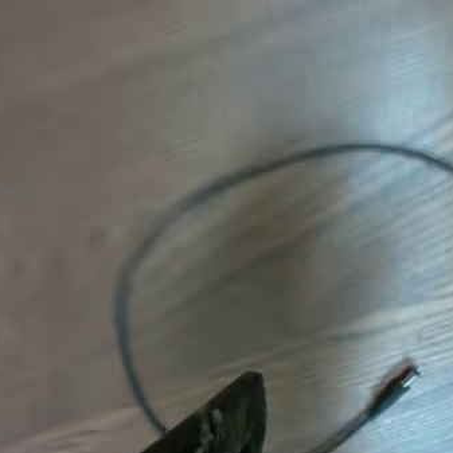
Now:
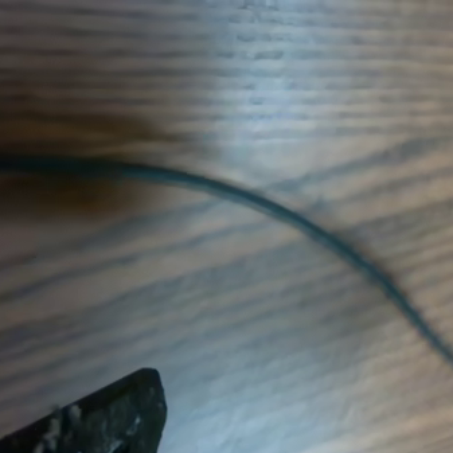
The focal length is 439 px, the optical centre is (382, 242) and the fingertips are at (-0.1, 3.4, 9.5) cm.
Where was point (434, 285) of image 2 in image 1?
out of view
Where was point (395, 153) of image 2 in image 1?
out of view
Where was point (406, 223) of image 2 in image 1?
out of view
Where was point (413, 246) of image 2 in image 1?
out of view
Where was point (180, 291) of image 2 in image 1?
[373, 200]
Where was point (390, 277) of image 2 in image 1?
out of view
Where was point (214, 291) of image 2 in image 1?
[387, 198]
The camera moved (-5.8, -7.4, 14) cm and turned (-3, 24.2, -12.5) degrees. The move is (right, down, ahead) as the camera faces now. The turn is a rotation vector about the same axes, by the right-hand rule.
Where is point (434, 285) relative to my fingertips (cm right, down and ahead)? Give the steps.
In image 1: out of view, so can't triangulate
Estimated depth: about 17.8 cm
Right of the camera = (x - centre x) * depth / focal length = (434 - 382) * 17.8 / 439 = 2.1 cm
Down from the camera = (y - centre y) * depth / focal length = (285 - 242) * 17.8 / 439 = 1.7 cm
From the fingertips = (right, down, depth) - fingertips = (2.1, 1.7, 17.8) - (-0.1, 3.4, 9.5) = (2.2, -1.7, 8.3) cm
Would the fingertips close on that exact spot? no
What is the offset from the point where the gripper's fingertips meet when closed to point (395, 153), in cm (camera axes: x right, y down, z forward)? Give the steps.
In image 1: out of view, so can't triangulate
Estimated depth: about 15.5 cm
Right of the camera = (x - centre x) * depth / focal length = (395 - 382) * 15.5 / 439 = 0.5 cm
Down from the camera = (y - centre y) * depth / focal length = (153 - 242) * 15.5 / 439 = -3.1 cm
From the fingertips = (right, down, depth) - fingertips = (0.5, -3.1, 15.5) - (-0.1, 3.4, 9.5) = (0.6, -6.5, 6.0) cm
Would the fingertips close on that exact spot? no
